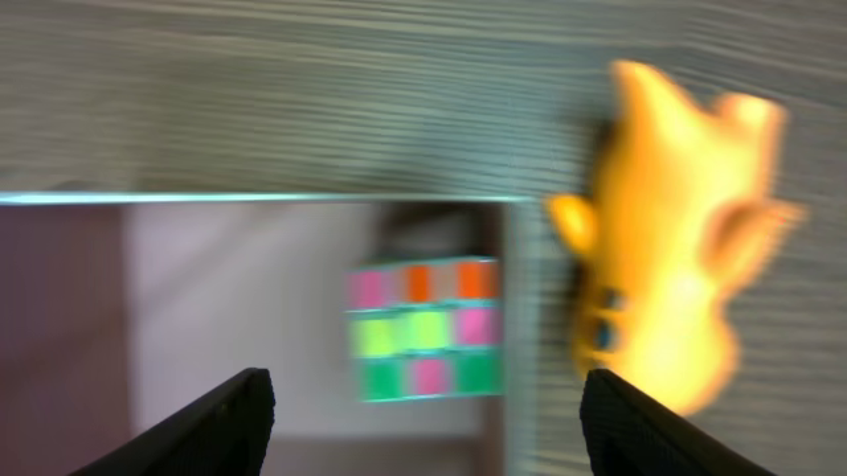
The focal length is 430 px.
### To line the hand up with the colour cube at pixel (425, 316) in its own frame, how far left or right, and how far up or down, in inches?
Right 0.1 in / down 1.1 in

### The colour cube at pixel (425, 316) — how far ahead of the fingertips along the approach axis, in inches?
2.8 in

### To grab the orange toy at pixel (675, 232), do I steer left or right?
Right

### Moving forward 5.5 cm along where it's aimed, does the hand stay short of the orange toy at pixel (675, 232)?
Yep

